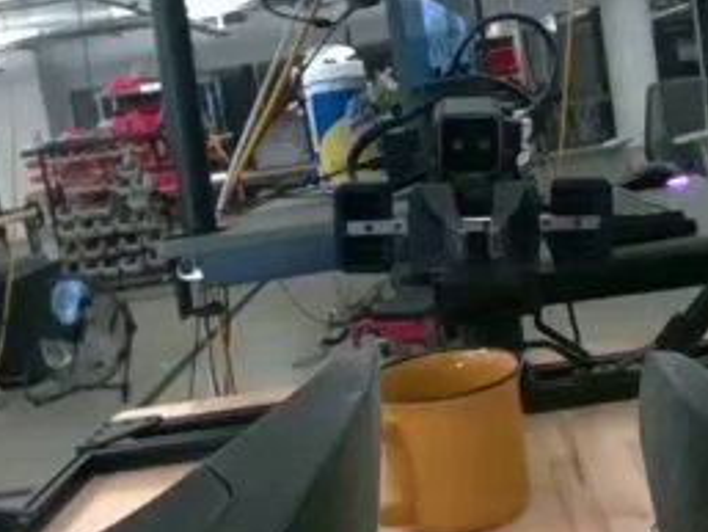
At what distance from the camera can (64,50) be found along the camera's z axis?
13.574 ft

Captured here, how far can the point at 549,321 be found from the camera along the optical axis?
727mm

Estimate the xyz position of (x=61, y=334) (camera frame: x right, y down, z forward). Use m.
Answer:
(-1.102, 0.258, 3.523)

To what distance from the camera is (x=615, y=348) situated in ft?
2.23

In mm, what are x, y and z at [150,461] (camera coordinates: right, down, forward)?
(-133, 129, 610)

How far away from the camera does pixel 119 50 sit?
4162 millimetres

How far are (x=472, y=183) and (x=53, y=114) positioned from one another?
12.995ft

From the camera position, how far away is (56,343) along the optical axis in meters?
3.52

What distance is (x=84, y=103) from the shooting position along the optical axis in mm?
4191

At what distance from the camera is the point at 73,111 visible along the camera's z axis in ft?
13.75

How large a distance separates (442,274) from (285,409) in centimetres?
46.9

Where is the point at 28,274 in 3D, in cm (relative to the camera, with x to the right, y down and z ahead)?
(-121.6, 2.7, 349.0)

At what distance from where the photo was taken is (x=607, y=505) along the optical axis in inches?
17.58

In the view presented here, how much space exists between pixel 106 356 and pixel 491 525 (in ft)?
10.32

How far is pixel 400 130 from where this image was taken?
569 mm

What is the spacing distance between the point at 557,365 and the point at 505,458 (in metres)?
0.18
